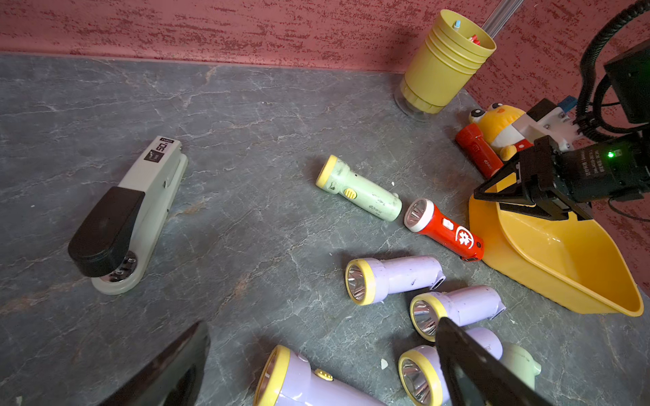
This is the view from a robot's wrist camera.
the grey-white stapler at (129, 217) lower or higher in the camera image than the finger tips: Higher.
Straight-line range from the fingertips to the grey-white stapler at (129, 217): 18.3 centimeters.
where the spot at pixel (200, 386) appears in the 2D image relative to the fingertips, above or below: Below.
